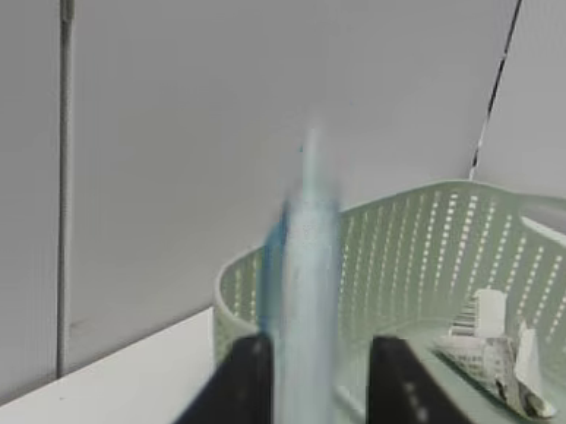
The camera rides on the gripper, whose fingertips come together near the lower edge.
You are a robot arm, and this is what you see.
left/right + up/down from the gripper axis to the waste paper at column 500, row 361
10.1 cm right, 14.6 cm down
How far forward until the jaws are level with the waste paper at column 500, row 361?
22.9 cm
